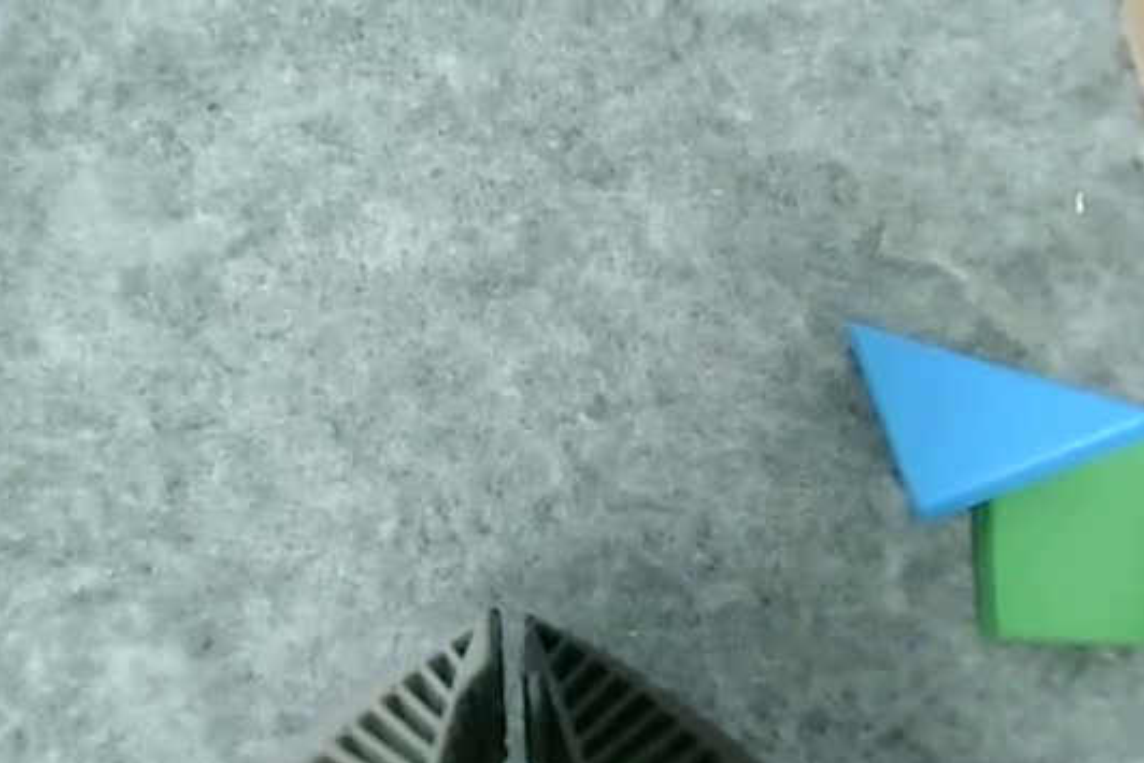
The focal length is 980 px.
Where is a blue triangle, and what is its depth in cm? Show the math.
Pixel: (990, 420)
Edges: (970, 505), (1009, 369)
Size in pixels = sqrt((1009 - 970)^2 + (505 - 369)^2) = 141 px
Actual size: about 2.0 cm
Distance from the camera = focal length * actual size / size in pixels = 980 * 2.0 / 141 = 13.9 cm
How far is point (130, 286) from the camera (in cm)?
15.4
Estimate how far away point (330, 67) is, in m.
0.163
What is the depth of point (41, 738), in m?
0.140
